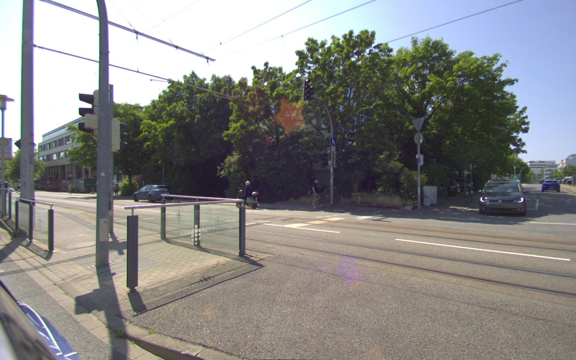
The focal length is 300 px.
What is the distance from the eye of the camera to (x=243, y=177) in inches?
1016

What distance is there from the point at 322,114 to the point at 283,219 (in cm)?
1071

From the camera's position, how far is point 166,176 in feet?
103

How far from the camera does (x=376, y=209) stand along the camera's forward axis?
51.0ft

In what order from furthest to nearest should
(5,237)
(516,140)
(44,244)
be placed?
(516,140) > (5,237) > (44,244)

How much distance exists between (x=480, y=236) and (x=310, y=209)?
10.1 m

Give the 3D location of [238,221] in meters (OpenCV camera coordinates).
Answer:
(-1.49, 1.36, 9.94)

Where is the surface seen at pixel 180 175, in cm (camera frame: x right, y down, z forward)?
(-1043, -34, 3032)

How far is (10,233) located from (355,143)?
51.8 ft

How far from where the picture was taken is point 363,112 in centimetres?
2052

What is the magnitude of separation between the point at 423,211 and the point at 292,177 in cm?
869

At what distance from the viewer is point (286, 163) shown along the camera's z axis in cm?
2043

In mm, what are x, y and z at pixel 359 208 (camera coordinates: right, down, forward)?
(4143, 1556, 16287)

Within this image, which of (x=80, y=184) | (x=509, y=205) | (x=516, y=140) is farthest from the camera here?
(x=80, y=184)

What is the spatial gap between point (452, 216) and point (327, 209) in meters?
6.11

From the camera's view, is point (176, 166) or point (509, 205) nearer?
point (509, 205)

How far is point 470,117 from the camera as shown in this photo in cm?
1885

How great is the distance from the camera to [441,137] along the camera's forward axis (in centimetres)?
2243

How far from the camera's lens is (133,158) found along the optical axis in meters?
36.6

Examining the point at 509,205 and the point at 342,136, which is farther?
the point at 342,136

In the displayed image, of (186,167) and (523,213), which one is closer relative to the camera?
(523,213)

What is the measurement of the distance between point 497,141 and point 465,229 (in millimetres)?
21491

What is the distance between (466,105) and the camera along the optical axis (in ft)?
65.7
